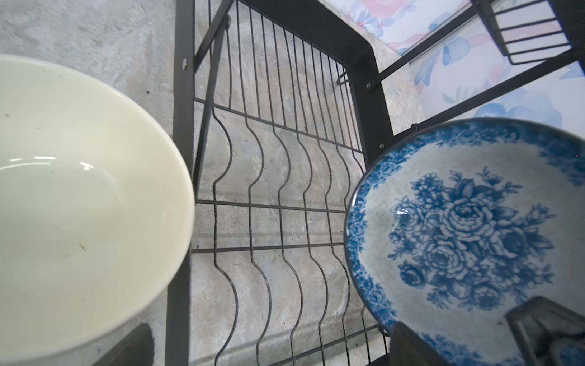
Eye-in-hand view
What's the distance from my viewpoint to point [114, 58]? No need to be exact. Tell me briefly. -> 20 cm or so.
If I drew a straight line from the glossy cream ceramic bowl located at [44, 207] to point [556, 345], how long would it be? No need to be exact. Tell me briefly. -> Around 26 cm, point to point.
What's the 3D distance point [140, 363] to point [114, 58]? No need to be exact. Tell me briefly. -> Estimated: 23 cm.
